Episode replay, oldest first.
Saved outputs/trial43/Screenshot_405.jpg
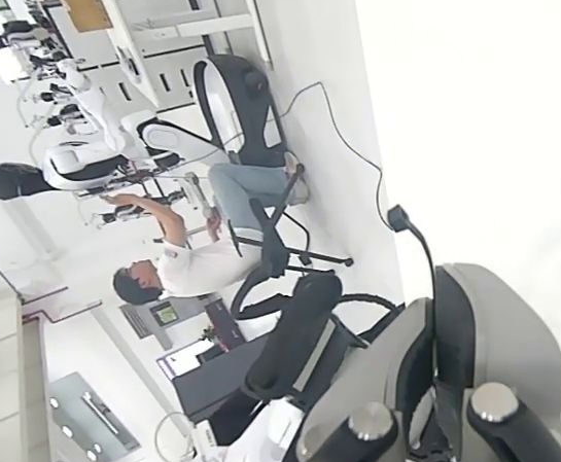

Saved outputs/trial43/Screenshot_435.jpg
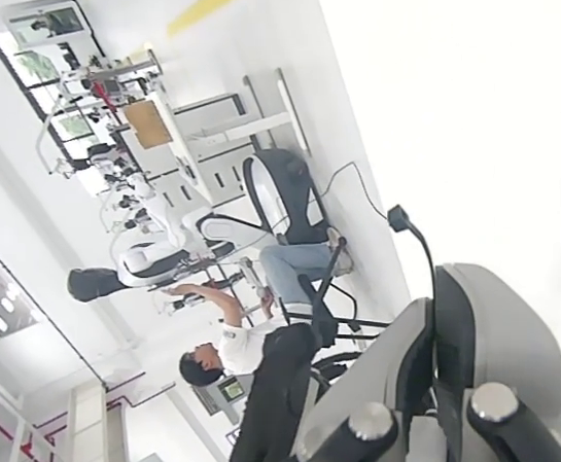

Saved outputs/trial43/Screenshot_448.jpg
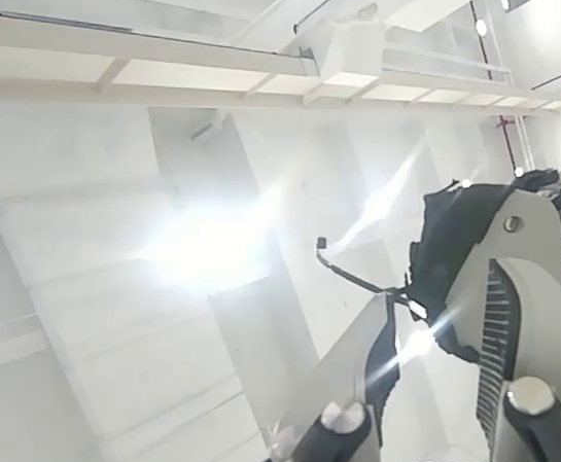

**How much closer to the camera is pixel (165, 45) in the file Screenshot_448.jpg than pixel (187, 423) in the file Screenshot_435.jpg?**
157.0 cm.

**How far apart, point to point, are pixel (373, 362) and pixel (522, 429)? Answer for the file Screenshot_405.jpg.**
Approximately 3.9 cm.

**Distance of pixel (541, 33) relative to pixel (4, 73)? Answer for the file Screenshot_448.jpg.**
Approximately 610.4 cm.

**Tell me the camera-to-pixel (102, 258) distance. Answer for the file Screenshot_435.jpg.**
Approximately 666.0 cm.

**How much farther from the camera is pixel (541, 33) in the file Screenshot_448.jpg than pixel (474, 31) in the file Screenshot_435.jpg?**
586.7 cm.

